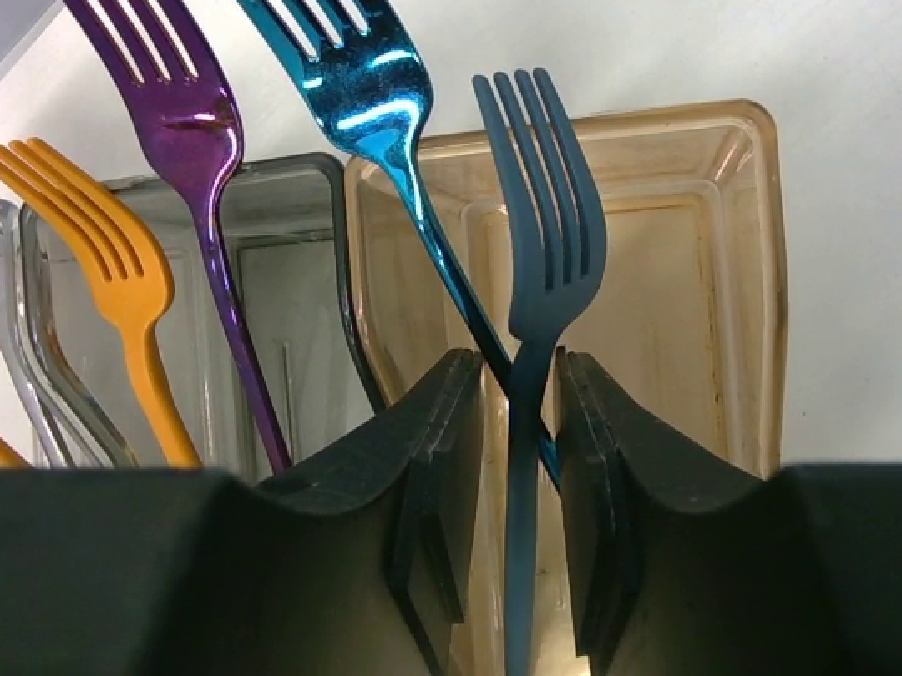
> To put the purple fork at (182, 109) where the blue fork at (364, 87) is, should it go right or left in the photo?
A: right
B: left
A
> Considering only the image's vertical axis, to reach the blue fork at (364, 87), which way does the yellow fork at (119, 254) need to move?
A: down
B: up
B
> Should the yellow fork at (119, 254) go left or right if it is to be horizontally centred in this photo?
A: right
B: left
A
